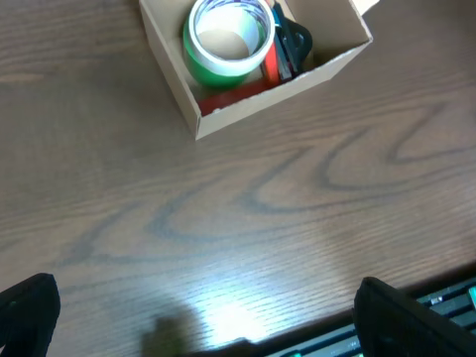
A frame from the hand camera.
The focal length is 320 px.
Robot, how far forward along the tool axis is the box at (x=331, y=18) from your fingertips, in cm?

31.2

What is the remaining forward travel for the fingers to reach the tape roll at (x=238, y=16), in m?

0.335

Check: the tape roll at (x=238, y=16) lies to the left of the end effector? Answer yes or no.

No.

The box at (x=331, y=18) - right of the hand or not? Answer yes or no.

Yes.

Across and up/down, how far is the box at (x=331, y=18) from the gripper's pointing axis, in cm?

13.6 to the right / 7.6 up

